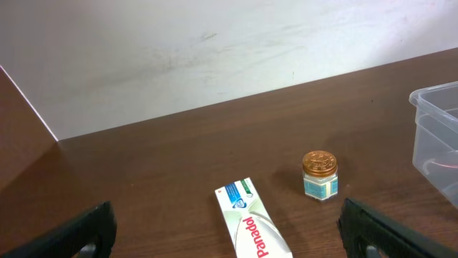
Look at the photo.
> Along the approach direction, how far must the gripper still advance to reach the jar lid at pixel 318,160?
Looks like 6.4 in.
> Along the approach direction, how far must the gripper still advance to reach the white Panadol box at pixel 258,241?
Looks like 3.5 in.
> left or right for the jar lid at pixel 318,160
Right, no doubt.
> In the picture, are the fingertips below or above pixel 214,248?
In the picture, the fingertips are above pixel 214,248.
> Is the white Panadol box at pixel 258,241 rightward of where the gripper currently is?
yes
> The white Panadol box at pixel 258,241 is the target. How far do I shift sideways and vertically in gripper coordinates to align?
Move the gripper 1.2 in right and 5.2 in down.
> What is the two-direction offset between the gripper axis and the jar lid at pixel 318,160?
To line the gripper up with the jar lid at pixel 318,160 in its own frame, it should move 4.2 in right and 3.3 in down.
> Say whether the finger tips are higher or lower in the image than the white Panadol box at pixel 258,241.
The finger tips are higher in the image.
